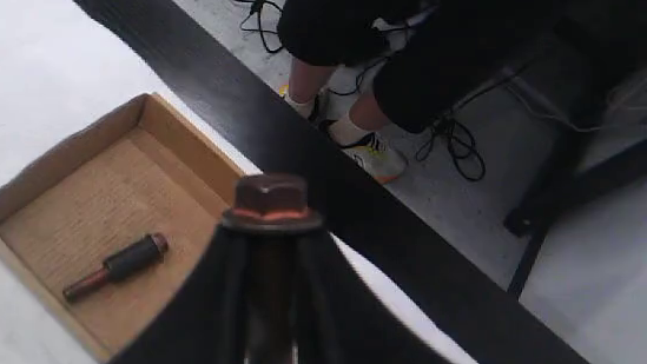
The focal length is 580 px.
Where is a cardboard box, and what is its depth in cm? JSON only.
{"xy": [140, 173], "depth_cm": 44.5}
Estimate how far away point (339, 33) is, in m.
0.92
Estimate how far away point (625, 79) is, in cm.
169.4
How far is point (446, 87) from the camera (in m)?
0.85
